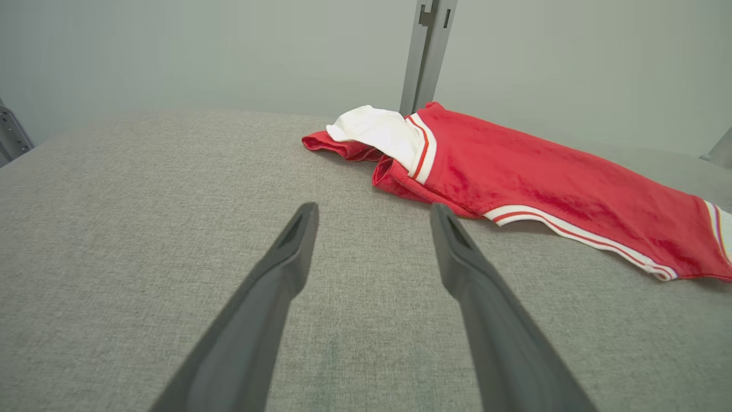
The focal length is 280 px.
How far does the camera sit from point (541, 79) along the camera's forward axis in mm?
657

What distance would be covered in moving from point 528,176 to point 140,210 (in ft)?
1.103

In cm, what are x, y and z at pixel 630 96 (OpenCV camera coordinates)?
(67.7, -25.5, 69.1)

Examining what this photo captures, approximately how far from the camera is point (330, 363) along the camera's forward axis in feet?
0.486

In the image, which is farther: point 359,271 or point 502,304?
point 359,271

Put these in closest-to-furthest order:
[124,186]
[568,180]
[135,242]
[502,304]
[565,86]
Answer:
1. [502,304]
2. [135,242]
3. [124,186]
4. [568,180]
5. [565,86]

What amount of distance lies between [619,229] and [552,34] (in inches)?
22.07

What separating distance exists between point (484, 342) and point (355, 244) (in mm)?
149

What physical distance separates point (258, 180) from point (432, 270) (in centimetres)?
17.2

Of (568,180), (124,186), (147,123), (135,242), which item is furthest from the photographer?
(147,123)

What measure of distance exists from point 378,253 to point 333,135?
0.138 meters

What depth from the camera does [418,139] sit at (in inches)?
10.41

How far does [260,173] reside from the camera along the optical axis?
26.4cm

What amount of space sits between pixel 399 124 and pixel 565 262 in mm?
190

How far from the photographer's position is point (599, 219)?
0.240 meters

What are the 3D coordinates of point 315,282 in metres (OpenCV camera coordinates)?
(-0.034, 0.058, 0.182)

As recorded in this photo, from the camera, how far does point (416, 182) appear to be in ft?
0.777

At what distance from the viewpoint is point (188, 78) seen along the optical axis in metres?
0.610

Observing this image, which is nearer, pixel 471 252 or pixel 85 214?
pixel 471 252

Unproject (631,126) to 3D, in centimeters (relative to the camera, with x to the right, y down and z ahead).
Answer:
(72.8, -19.1, 74.5)

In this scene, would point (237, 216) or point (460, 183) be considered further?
point (460, 183)

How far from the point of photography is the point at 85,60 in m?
0.564

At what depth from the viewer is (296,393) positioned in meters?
0.136
